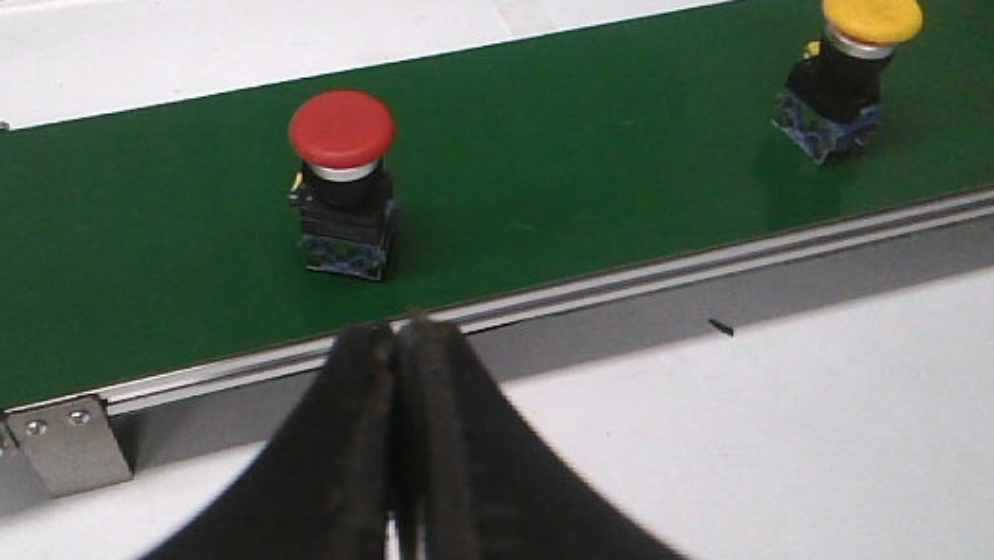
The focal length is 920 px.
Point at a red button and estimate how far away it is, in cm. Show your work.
Position in the image: (342, 129)
Edge pixels: (290, 129), (394, 129)
Apparent size = 394 - 290 = 104 px
Physical size ~ 3.7 cm
Depth = focal length * physical size / apparent size = 920 * 3.7 / 104 = 32.7 cm
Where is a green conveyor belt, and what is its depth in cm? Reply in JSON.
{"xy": [6, 269], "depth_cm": 38.3}
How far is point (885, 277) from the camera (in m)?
0.457
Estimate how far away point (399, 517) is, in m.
0.108
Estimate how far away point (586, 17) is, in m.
0.596
